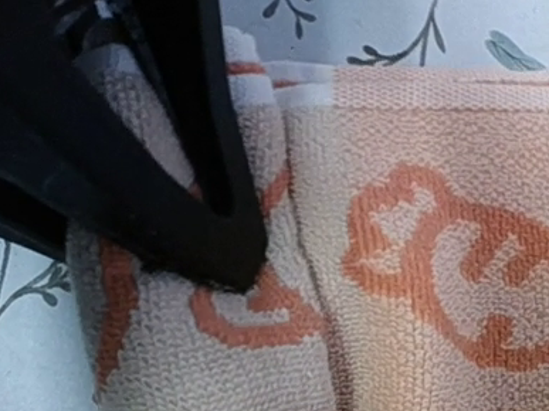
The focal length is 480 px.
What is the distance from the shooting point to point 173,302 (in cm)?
7.5

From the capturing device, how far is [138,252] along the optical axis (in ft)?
0.238

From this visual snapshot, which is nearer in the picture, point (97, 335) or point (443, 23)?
point (97, 335)

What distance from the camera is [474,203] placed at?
0.105m

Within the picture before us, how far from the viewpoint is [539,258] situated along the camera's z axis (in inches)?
3.98

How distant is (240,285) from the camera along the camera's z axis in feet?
0.281

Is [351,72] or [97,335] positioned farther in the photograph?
[351,72]

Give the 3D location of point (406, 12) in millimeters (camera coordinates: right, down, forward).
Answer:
(38, -55, 127)

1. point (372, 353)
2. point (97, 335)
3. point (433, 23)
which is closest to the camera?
point (97, 335)

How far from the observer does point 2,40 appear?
0.141ft

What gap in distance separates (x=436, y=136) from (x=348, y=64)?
0.031 m

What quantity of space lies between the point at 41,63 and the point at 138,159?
0.020 meters

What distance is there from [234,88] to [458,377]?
3.22 inches

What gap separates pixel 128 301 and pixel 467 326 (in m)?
0.072

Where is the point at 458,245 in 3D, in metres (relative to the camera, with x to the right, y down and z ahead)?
(0.041, 0.009, 0.103)

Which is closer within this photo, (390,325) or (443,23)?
(390,325)

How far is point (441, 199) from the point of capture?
0.105 m

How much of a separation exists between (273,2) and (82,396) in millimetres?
115

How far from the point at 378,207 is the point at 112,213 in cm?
6.1

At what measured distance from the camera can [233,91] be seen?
108 mm

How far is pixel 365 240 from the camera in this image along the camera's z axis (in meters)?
0.102

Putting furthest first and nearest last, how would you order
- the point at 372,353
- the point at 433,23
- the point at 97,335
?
the point at 433,23, the point at 372,353, the point at 97,335

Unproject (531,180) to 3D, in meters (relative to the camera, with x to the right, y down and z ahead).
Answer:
(0.062, -0.006, 0.105)
